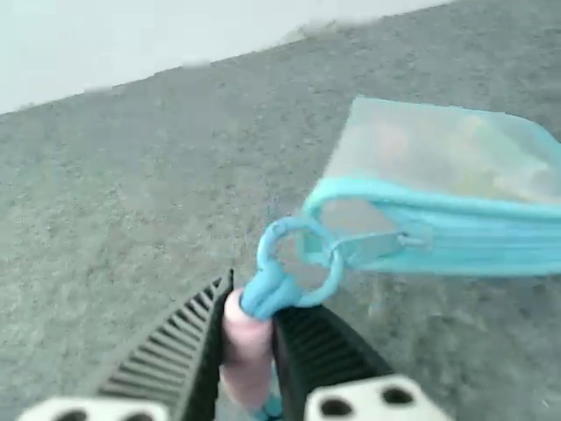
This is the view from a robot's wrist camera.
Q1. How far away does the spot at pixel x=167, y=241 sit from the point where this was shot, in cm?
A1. Roughly 27.3 cm.

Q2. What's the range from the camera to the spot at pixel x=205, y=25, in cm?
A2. It's about 40.4 cm away.

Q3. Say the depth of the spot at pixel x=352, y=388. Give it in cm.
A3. 7.4 cm or so.

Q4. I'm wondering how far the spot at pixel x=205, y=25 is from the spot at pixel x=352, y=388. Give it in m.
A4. My estimate is 0.408 m.

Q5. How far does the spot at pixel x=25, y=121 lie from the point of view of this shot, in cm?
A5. The depth is 43.3 cm.

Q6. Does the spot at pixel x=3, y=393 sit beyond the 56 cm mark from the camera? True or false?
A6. false

